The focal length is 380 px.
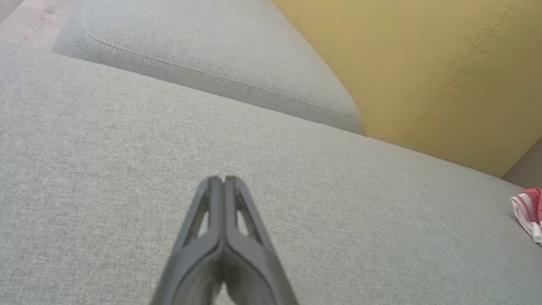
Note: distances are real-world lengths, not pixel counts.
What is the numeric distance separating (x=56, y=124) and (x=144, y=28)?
1.202 feet

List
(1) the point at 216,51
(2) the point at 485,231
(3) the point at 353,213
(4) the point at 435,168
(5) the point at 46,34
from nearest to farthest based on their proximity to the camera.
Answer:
(3) the point at 353,213 → (2) the point at 485,231 → (4) the point at 435,168 → (1) the point at 216,51 → (5) the point at 46,34

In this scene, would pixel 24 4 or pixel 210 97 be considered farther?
pixel 24 4

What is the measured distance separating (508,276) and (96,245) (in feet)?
1.17

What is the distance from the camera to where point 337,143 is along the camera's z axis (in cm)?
45.4

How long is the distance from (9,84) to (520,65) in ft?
2.41

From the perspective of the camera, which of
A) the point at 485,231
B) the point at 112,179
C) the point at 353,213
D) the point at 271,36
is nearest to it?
the point at 112,179

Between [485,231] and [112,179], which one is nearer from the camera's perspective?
[112,179]

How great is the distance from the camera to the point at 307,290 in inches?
9.46

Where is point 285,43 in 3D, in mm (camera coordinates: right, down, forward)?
(29, -231, 808)

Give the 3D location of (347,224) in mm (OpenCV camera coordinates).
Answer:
(60, 58, 313)

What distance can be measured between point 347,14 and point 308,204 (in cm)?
76.8

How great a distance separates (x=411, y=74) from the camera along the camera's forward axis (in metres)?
0.72

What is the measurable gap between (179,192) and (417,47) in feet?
2.01

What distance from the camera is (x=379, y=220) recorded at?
340mm

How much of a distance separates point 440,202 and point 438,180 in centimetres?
7.1

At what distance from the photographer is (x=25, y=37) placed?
1091mm

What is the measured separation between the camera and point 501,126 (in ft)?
2.42

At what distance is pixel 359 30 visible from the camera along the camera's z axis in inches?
35.16

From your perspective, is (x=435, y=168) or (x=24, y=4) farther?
(x=24, y=4)

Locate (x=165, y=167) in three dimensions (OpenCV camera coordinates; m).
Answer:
(-0.079, 0.011, 0.275)

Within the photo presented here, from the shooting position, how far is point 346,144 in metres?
0.47

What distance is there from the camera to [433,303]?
28.5cm
